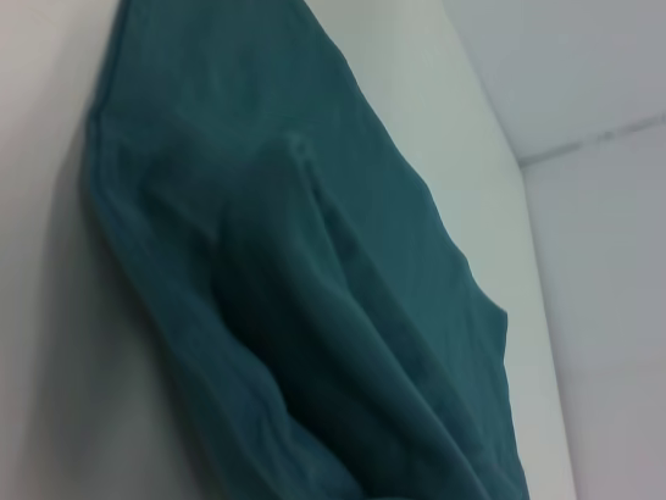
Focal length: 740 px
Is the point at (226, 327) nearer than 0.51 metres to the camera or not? yes
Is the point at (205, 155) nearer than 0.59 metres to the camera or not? yes
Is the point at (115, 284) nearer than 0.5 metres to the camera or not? yes
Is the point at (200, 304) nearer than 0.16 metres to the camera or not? no
